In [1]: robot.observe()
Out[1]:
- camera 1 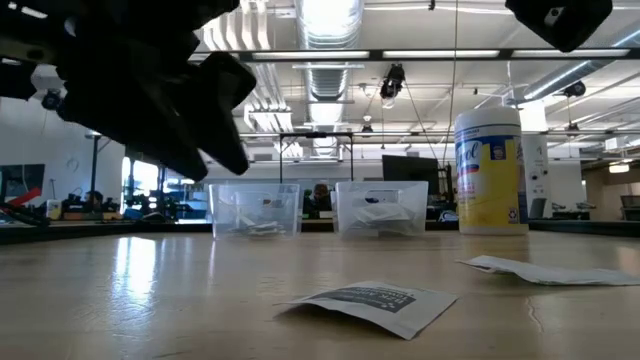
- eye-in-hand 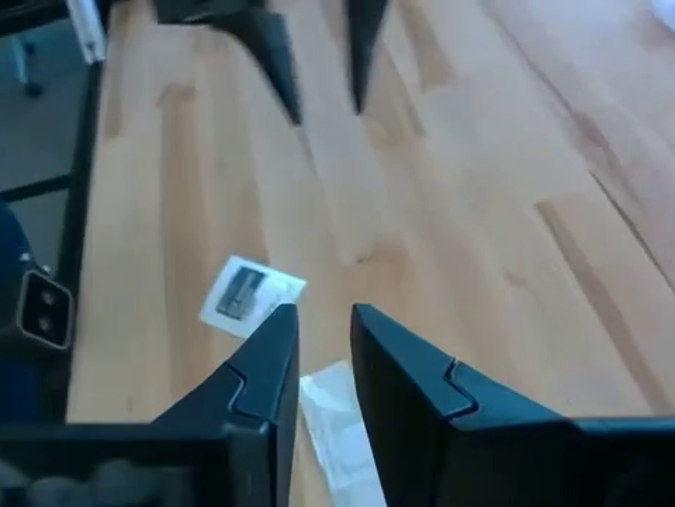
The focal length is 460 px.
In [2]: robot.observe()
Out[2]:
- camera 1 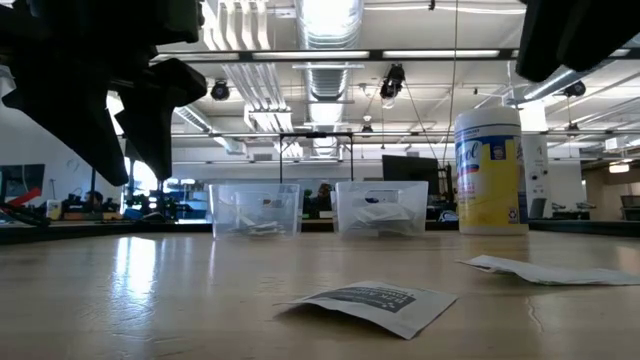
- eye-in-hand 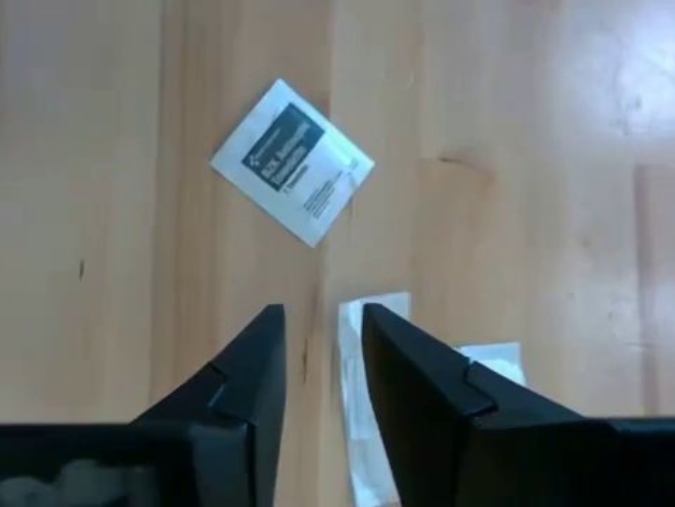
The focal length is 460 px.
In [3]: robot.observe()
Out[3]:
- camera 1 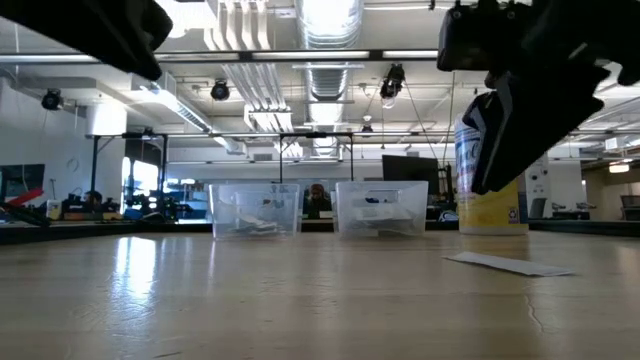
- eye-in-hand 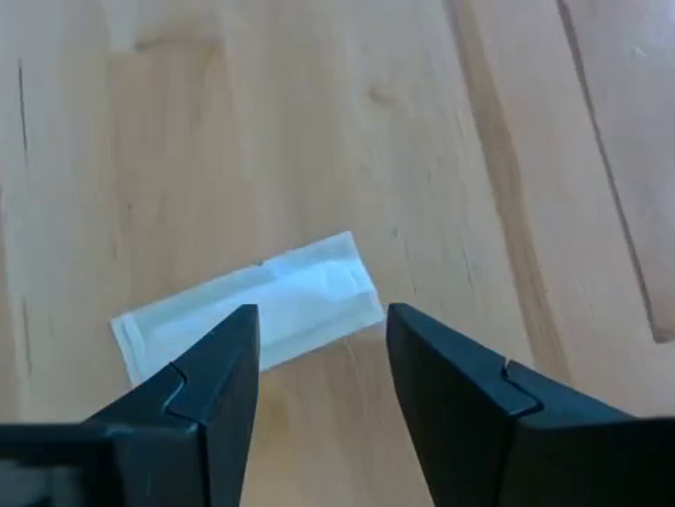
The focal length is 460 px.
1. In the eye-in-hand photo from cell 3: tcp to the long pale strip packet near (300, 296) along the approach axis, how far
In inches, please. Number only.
2
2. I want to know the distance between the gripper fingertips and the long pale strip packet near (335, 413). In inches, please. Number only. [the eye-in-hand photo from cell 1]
6
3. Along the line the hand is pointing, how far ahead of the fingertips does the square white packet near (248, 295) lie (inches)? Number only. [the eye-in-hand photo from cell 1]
7
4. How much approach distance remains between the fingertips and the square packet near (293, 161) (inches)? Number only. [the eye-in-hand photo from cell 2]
4
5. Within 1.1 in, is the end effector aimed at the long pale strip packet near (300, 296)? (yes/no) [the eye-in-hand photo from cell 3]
Yes
